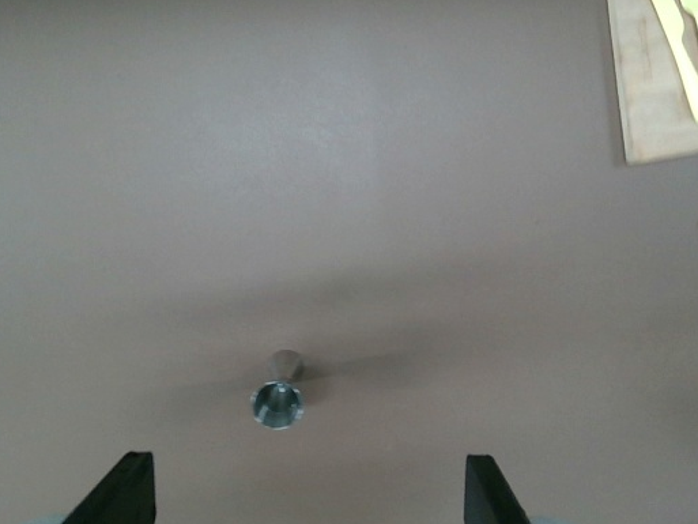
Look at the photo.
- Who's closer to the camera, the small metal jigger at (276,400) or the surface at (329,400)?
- the small metal jigger at (276,400)
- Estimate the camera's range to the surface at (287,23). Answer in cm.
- approximately 55.6 cm
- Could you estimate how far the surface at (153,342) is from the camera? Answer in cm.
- approximately 59.8 cm
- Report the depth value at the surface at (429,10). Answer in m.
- approximately 0.562 m
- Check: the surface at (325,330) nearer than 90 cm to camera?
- yes
